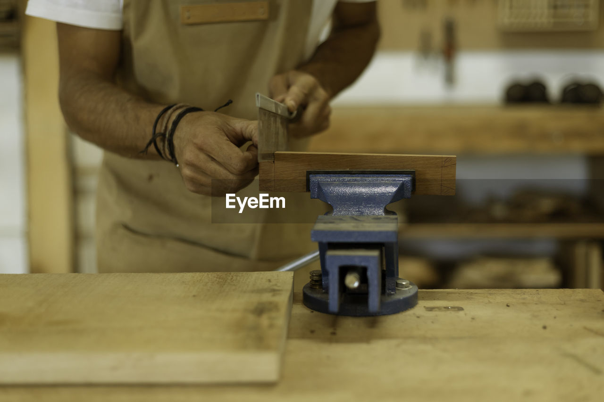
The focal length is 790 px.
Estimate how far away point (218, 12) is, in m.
1.080
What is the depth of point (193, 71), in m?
1.093
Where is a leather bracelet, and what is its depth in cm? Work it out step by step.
Pixel: (174, 129)
Edge pixels: (168, 159), (189, 106)
Size in the image = √((189 - 168)² + (159 - 106)²) = 57 px
Physical size ≈ 6.7 cm
Distance from the camera = focal length × physical size / size in the image = 790 × 6.7 / 57 = 92.9 cm
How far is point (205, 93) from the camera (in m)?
1.104
